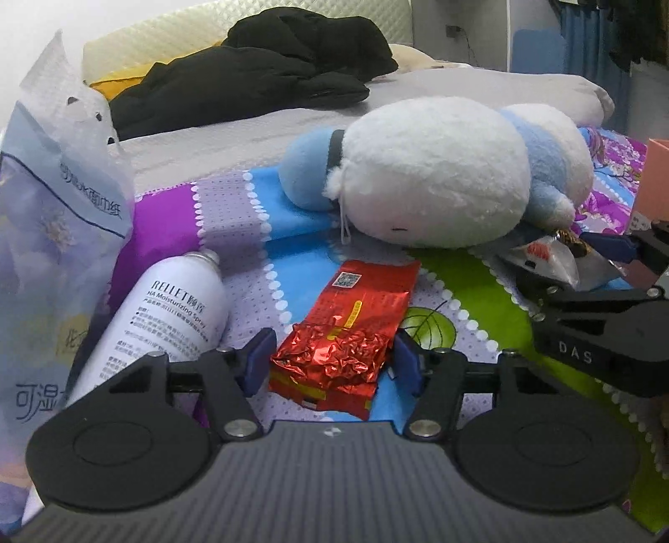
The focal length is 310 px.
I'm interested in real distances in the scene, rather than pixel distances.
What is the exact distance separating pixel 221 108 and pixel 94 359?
0.378 metres

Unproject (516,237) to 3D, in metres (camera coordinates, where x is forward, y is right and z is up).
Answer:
(0.201, 0.132, 0.019)

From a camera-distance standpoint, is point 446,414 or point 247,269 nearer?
point 446,414

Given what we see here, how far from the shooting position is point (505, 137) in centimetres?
16.3

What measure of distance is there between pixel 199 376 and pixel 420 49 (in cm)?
209.9

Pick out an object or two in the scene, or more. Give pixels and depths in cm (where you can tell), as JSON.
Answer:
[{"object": "white spray bottle", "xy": [167, 309], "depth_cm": 12.9}, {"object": "red foil packet", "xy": [349, 334], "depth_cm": 14.2}, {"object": "pale blue tissue pack", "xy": [54, 234]}]

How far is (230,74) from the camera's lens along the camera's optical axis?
0.374 meters

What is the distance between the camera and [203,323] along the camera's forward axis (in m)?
0.139

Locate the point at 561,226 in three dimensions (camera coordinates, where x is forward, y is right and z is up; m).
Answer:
(0.182, 0.164, 0.026)

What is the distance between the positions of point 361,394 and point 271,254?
0.124 metres

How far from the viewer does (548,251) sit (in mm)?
169

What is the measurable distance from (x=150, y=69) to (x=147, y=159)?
39.4cm

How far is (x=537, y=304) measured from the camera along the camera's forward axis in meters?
0.167

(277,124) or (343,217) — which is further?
(277,124)

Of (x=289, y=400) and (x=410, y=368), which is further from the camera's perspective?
(x=289, y=400)

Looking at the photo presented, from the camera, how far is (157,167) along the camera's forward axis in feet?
0.856

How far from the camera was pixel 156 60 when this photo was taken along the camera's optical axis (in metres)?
1.057

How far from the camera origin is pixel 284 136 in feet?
1.031
